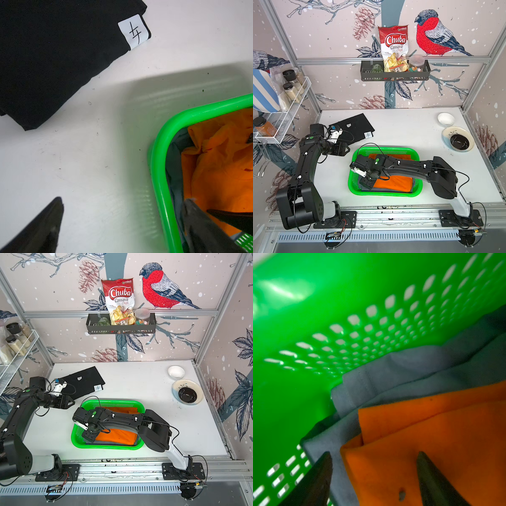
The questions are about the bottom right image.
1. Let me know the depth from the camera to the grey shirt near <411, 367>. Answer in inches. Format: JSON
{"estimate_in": 5.0}
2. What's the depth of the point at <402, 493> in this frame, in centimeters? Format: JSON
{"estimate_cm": 9.1}
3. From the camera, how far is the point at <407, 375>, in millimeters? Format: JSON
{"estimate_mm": 126}
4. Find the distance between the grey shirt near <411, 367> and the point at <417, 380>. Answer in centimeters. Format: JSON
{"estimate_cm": 1.3}
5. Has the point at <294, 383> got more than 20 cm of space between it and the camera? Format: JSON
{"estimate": false}
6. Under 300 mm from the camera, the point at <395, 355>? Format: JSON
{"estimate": true}
